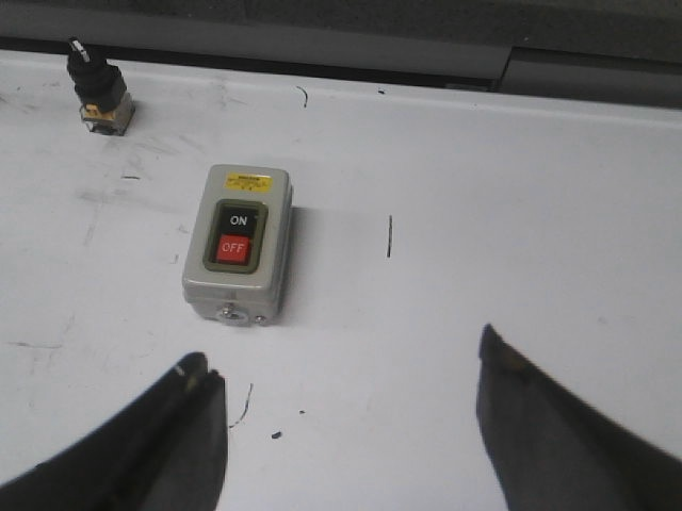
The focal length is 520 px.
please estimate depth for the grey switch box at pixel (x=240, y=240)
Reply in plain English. 32.4 cm, roughly.
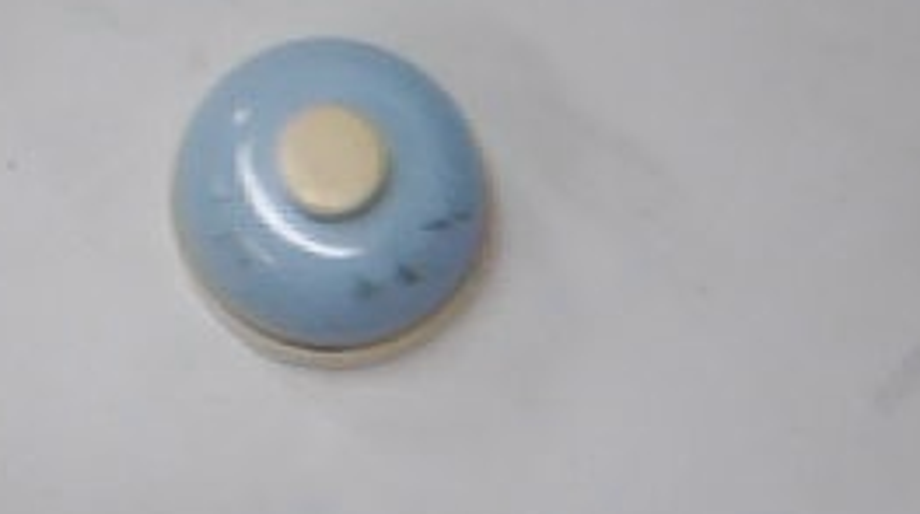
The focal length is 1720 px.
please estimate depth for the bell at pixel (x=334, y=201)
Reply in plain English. 29.8 cm, roughly.
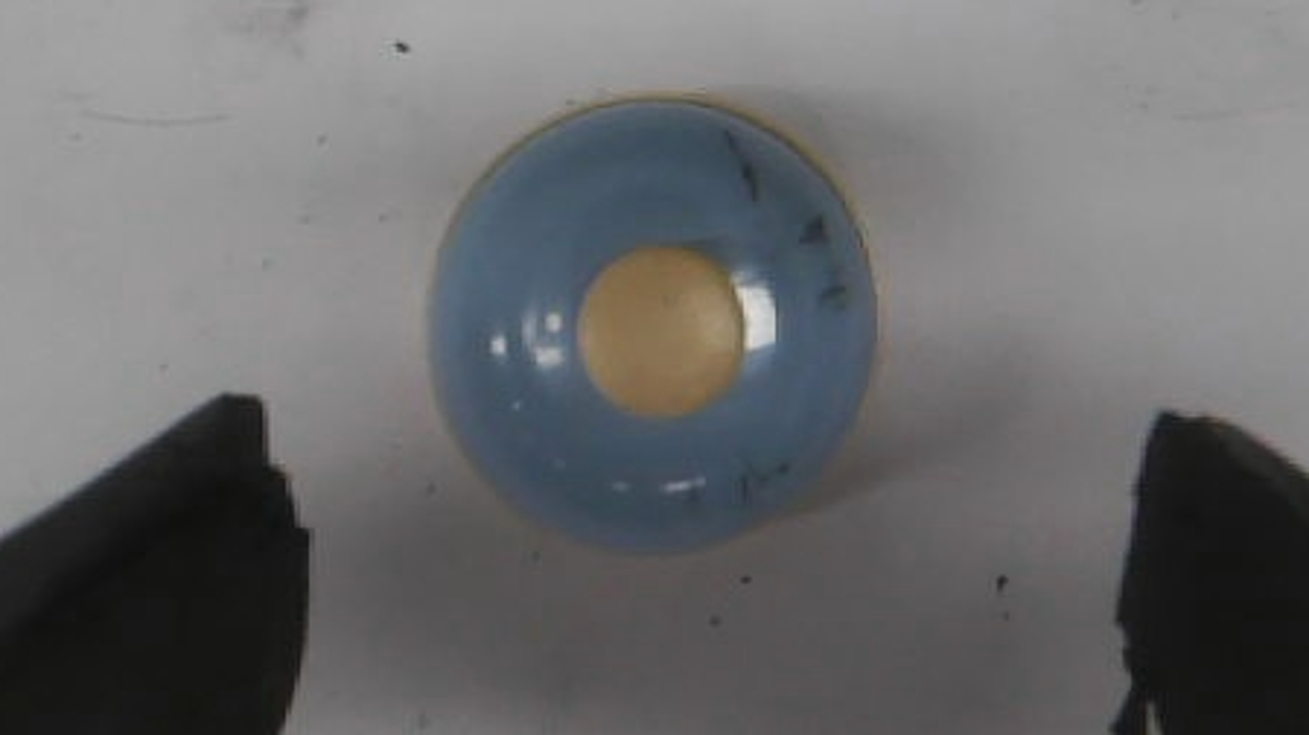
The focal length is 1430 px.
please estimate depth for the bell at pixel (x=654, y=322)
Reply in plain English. 16.6 cm, roughly.
